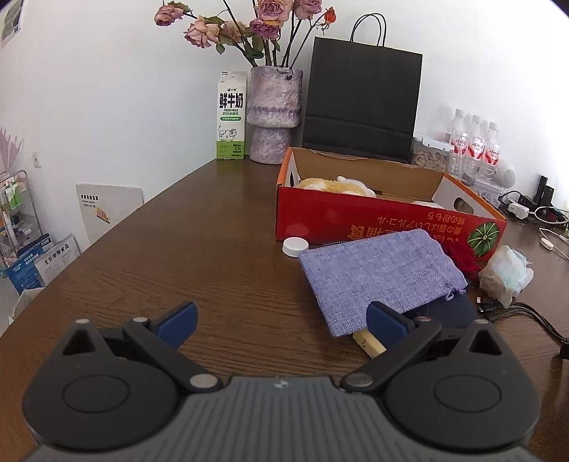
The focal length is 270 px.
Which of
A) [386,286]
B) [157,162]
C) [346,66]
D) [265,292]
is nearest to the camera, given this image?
[386,286]

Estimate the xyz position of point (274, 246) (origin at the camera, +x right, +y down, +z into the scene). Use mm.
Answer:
(-10, 10, 312)

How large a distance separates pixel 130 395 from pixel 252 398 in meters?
0.029

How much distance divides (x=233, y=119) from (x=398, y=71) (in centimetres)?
41.1

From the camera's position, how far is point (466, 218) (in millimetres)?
278

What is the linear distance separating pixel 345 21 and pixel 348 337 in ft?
2.360

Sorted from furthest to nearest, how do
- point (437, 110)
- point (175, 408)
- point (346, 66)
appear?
point (437, 110)
point (346, 66)
point (175, 408)

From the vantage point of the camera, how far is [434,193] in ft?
1.610

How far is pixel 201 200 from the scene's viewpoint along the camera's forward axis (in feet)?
1.370

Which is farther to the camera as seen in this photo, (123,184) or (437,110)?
(123,184)

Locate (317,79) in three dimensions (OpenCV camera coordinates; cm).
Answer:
(7.8, -35.6, 51.5)

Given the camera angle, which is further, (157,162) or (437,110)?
(157,162)

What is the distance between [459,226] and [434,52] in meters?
0.555

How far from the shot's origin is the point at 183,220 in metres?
0.355

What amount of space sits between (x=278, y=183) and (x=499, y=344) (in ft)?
0.846

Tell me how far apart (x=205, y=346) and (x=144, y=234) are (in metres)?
0.200

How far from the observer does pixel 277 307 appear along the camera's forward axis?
227 mm

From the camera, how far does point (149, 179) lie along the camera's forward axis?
0.838m

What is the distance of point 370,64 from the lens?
1.564 feet

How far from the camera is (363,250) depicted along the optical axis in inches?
9.73

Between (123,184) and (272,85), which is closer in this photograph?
(272,85)

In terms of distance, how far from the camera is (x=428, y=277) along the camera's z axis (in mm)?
209

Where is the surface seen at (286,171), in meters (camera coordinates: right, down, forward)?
(0.005, -0.090, 0.352)
